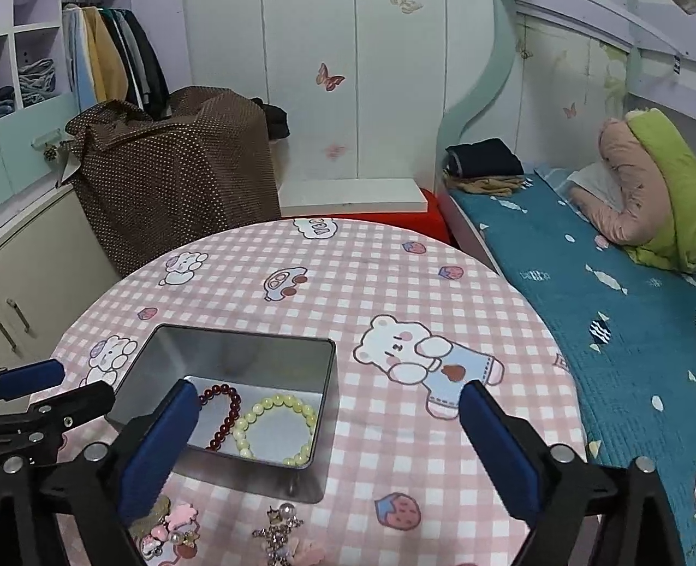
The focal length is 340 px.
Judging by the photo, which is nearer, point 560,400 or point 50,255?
point 560,400

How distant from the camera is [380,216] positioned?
132.5 cm

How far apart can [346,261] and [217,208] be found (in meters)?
0.542

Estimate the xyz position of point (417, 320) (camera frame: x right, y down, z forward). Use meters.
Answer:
(0.070, 0.037, 0.330)

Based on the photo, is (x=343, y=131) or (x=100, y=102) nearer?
(x=100, y=102)

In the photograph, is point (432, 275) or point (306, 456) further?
point (432, 275)

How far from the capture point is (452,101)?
132.5 centimetres

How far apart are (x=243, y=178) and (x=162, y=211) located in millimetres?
278

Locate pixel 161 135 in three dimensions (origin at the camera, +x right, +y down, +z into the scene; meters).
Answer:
(-0.464, -0.378, 0.702)

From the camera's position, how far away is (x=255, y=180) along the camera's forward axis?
104.6cm

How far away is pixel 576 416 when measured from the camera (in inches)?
8.76

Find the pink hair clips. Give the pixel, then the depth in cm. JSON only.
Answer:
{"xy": [173, 528], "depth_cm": 16.3}

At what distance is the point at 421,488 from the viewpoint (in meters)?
0.196

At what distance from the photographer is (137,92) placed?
96.2 centimetres

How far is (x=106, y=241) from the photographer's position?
87.4 cm

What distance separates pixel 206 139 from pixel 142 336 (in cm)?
63.8

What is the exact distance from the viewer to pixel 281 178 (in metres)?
1.544

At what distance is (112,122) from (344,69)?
0.953 m
